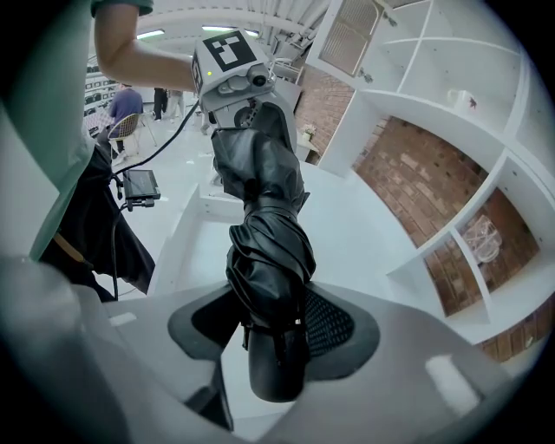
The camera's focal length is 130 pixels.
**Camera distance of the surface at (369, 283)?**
31.0 centimeters

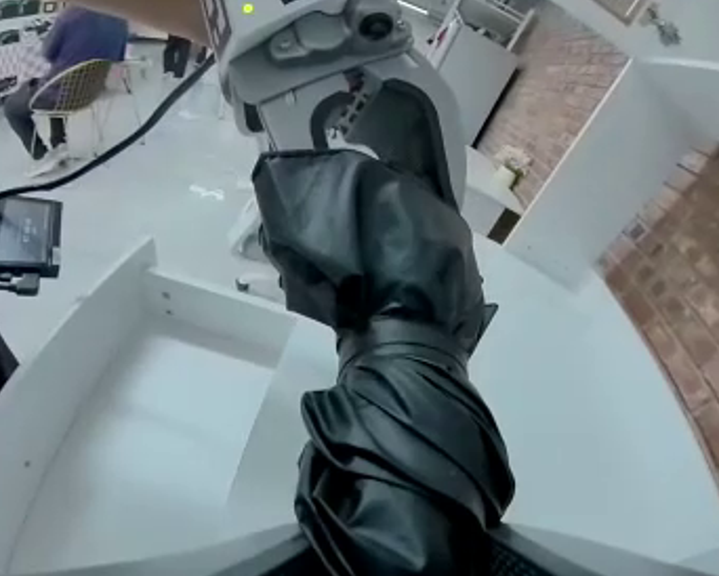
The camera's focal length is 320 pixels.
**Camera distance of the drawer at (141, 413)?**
33.7 centimeters

